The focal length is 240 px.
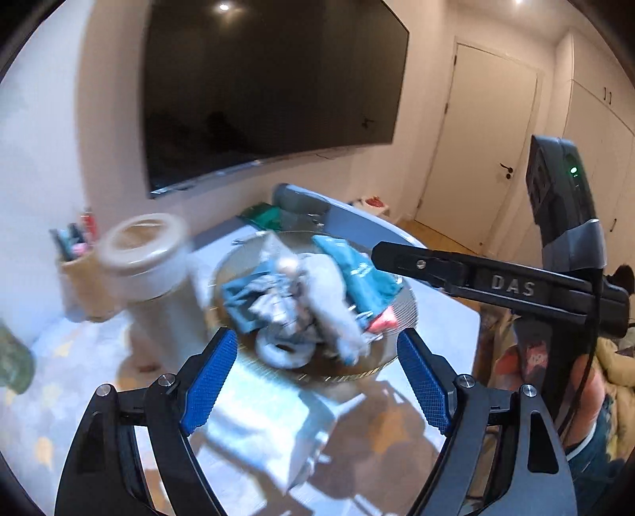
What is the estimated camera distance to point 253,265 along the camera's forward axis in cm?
36.9

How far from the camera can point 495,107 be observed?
4.423 feet

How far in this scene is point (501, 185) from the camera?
1.678 metres

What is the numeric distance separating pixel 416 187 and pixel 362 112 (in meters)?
1.610

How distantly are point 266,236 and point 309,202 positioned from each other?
0.610 ft

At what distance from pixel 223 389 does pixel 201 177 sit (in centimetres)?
28.8

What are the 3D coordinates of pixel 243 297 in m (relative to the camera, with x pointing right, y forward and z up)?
(-0.084, 0.277, -0.040)

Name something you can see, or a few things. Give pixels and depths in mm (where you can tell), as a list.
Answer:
- round wire basket (390, 359)
- grey ring (281, 351)
- white cylindrical container (147, 270): 121 mm
- dark green box (264, 216): 540 mm
- pen holder (77, 254)

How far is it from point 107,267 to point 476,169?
2.485 meters

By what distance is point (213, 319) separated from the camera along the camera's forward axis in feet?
0.798

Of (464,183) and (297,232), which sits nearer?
(297,232)

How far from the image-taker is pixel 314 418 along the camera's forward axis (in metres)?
0.187

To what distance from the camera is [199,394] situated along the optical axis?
7.2 centimetres

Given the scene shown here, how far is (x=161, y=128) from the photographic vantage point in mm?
231

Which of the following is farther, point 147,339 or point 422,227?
point 422,227

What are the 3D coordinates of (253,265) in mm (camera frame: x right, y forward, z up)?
(-94, 369, -2)

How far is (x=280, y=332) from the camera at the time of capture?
0.853 ft
